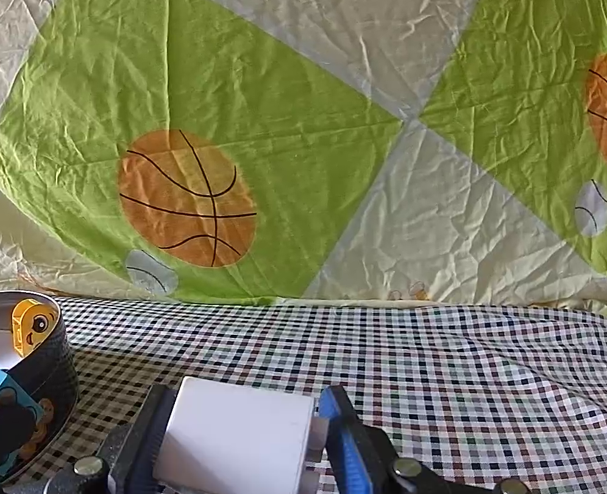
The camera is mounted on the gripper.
Operator: Which of the two, the basketball-patterned sheet at pixel x=241, y=122 or the white block at pixel x=235, y=442, is further from the camera? Tell me briefly.
Robot: The farther one is the basketball-patterned sheet.
Operator: Say how far the basketball-patterned sheet at pixel x=241, y=122 is from the spot at x=362, y=344. Use meters. Tell me briefly.
Robot: About 0.248 metres apart.
Operator: From the camera, how far is the spot at x=305, y=252 in meters? Tell me briefly.
Robot: Maybe 0.409 metres.
Operator: Please tell me the depth of the spot at x=383, y=9 as seen from the camera. Use meters. Tell me briefly.
Robot: About 0.327 metres from the camera.
Operator: does the spot at x=192, y=242 sit closer to the lens than the spot at x=187, y=67 does
Return a boolean.
Robot: false
Operator: I want to know how far the spot at x=445, y=320 is from the camera. Use meters. Tell me briefly.
Robot: 0.385 metres or so.
Operator: Camera-to-spot at x=367, y=485 range in meters? Tell me briefly.
Robot: Approximately 0.069 metres.
